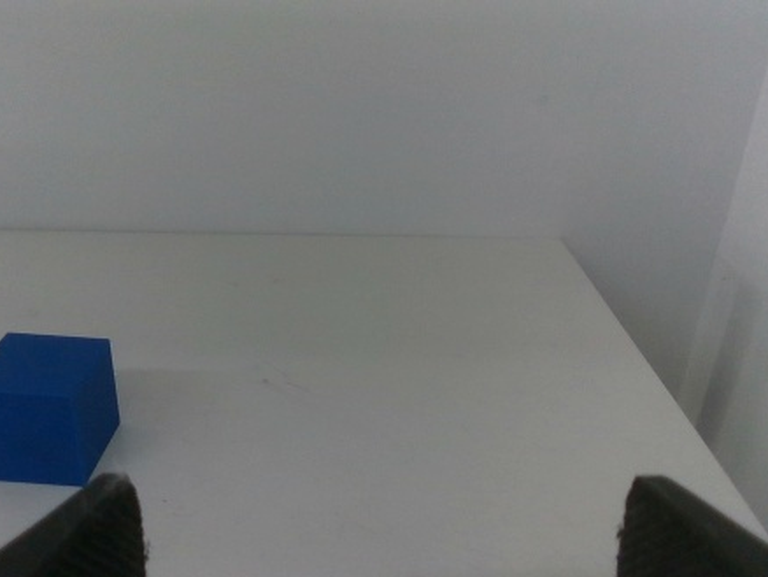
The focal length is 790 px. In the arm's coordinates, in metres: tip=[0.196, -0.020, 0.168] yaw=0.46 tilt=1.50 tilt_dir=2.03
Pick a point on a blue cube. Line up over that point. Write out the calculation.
Blue cube: at (39, 406)
Where the gripper would land: below the picture
Offset right in the picture ≈ -0.138 m
Offset up in the picture ≈ 0.206 m
Picture right, in the arm's axes = (cos(yaw), sin(yaw)) = (cos(0.46), sin(0.46)) = (0.896, 0.444)
Picture up, in the arm's axes = (-sin(yaw), cos(yaw)) = (-0.444, 0.896)
Move = offset right · picture right + offset up · picture up = -0.138 · (0.896, 0.444) + 0.206 · (-0.444, 0.896) = (-0.215, 0.123) m
New position = tip + move = (0.196, -0.020) + (-0.215, 0.123) = (-0.019, 0.103) m
Length of the move = √((-0.215)² + 0.123²) = 0.248 m
Lined up before moving (within 0.02 m)? 0.248 ≥ 0.02, so no
